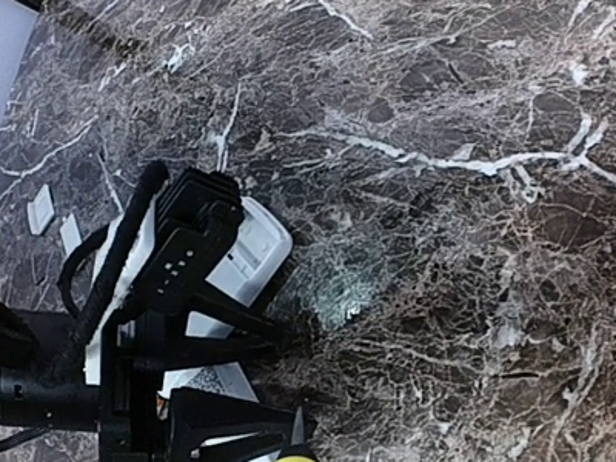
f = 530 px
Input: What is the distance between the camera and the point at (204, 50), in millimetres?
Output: 413mm
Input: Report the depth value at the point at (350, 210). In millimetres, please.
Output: 293mm
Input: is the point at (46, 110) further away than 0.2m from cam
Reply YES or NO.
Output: YES
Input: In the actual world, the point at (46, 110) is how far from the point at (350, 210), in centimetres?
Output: 45.4cm
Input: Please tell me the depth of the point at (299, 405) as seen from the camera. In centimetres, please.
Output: 27.7cm
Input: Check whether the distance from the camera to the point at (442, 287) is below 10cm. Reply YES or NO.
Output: NO
